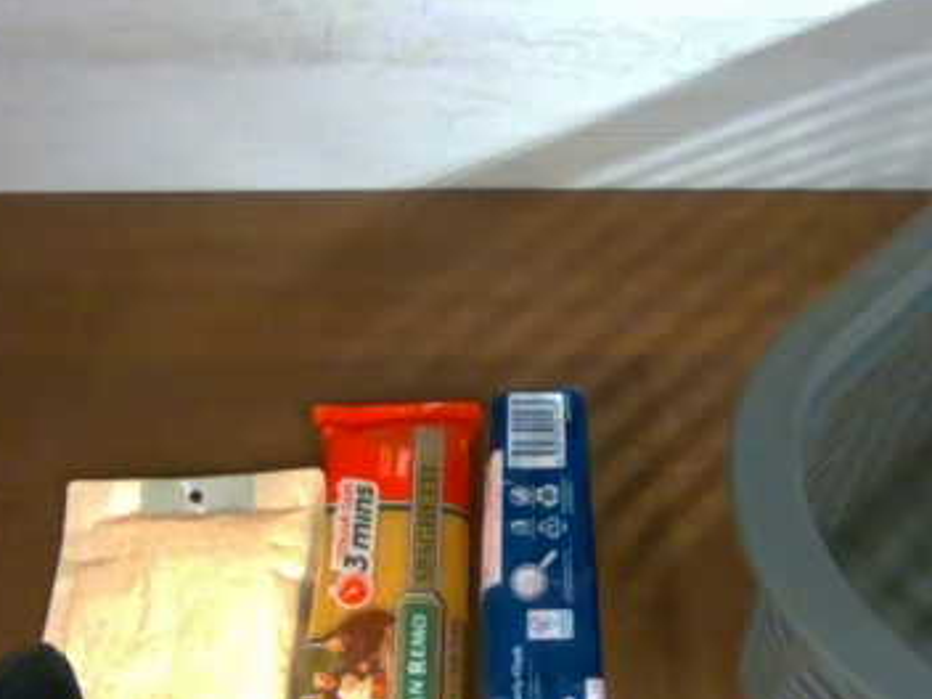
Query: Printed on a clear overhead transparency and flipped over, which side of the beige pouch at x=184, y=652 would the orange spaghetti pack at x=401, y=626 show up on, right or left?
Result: left
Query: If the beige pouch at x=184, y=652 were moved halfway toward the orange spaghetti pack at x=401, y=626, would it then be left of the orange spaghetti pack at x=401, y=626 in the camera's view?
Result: yes
